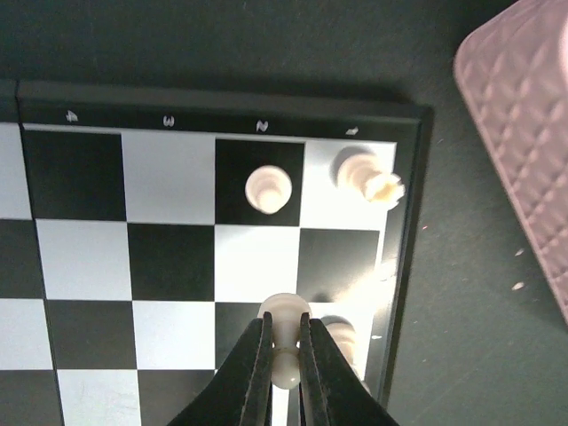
Query: How much is the width of the cream-white rook at (269, 184)? (in m) Digits only.
Result: 0.016
Query: Estimate the true distance between the pawn at (287, 306) and the board at (140, 261). (in m) Digits only.
Result: 0.066
Query: In terms of distance to the camera, which is greater: the pawn at (287, 306) or the board at (140, 261)?
Result: board
